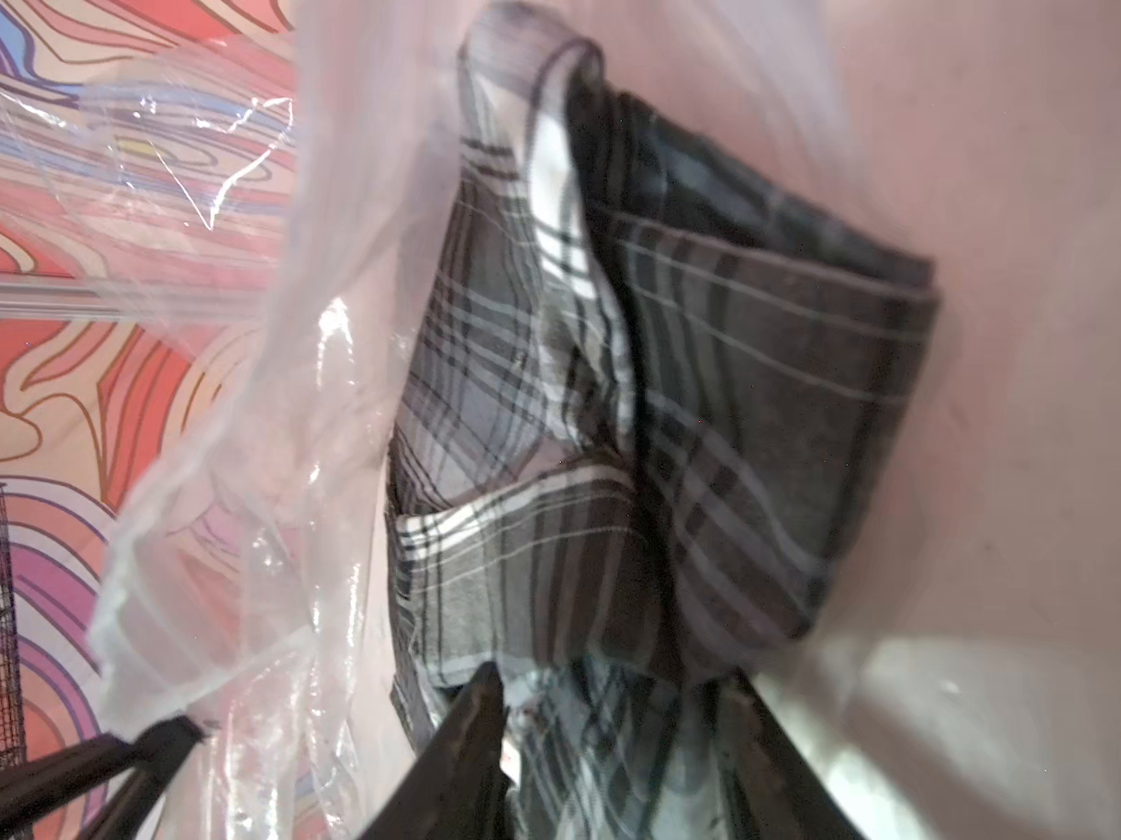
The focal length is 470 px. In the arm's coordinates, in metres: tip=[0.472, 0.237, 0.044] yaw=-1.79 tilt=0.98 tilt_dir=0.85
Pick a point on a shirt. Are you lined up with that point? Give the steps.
Shirt: at (679, 435)
Going straight down, the gripper lands at: (612, 688)
Gap right in the picture ≈ 0.008 m
Gap up in the picture ≈ 0.048 m
Picture right, in the arm's axes = (cos(yaw), sin(yaw)) = (cos(-1.79), sin(-1.79)) = (-0.217, -0.976)
Picture up, in the arm's axes = (-sin(yaw), cos(yaw)) = (0.976, -0.217)
Move = gap right × picture right + gap up × picture up = 0.008 × (-0.217, -0.976) + 0.048 × (0.976, -0.217) = (0.045, -0.018) m
Goal = tip + move = (0.472, 0.237) + (0.045, -0.018) = (0.517, 0.219) m
Length of the move = √(0.045² + (-0.018)²) = 0.048 m
Lined up (within 0.02 m)? 0.048 ≥ 0.02, so no
